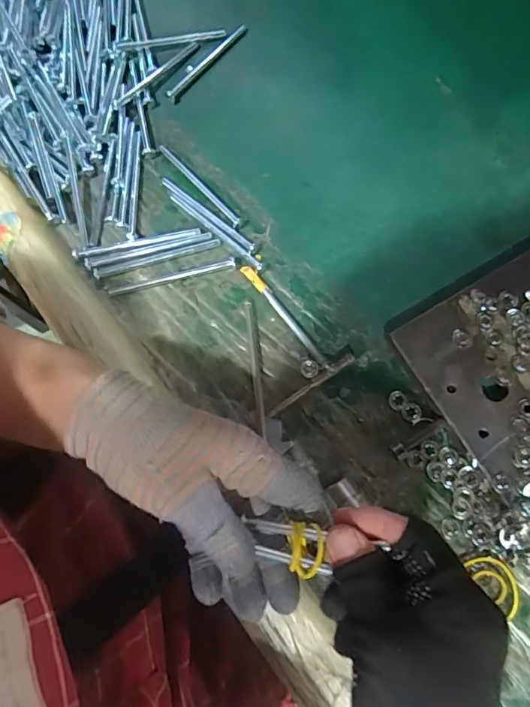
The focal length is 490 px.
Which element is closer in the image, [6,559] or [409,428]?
[6,559]

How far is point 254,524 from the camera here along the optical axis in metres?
0.270

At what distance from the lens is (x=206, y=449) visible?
25.1 centimetres

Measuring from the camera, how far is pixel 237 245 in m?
0.391

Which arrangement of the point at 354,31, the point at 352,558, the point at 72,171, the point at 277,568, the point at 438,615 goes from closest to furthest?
the point at 438,615 → the point at 352,558 → the point at 277,568 → the point at 72,171 → the point at 354,31

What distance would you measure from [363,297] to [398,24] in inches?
10.91

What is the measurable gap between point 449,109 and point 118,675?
1.636 feet

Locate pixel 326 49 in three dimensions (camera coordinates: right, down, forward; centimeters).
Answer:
(5.5, -27.5, 44.5)

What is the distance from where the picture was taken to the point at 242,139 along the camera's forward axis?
415 mm

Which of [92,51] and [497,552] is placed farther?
[92,51]

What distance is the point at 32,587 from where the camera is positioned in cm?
23.7

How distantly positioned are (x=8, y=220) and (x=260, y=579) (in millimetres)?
316

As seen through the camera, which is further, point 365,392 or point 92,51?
point 92,51

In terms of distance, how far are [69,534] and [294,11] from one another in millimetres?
484

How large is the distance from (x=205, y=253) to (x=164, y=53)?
0.657ft

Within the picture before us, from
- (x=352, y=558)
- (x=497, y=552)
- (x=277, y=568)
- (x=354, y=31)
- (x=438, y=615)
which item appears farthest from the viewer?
(x=354, y=31)

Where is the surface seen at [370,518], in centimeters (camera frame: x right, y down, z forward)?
(5.3, 8.3, 24.8)

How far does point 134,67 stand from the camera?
0.447 meters

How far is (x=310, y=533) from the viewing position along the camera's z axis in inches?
10.20

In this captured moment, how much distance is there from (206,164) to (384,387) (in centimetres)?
23.6

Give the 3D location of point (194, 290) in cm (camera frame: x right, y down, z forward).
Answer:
(-5.5, -5.0, 38.7)

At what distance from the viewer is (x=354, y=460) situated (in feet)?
1.138

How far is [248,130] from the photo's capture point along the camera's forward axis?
0.418m
